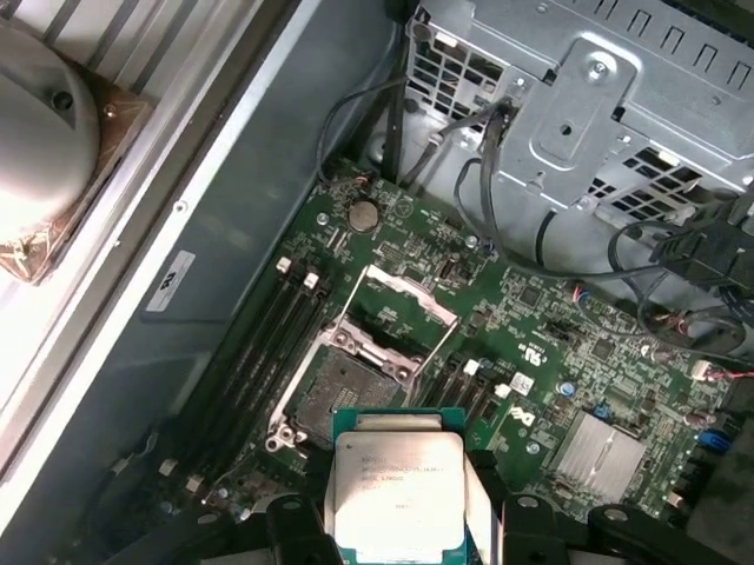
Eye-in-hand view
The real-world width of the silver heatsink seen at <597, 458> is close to 47 mm.
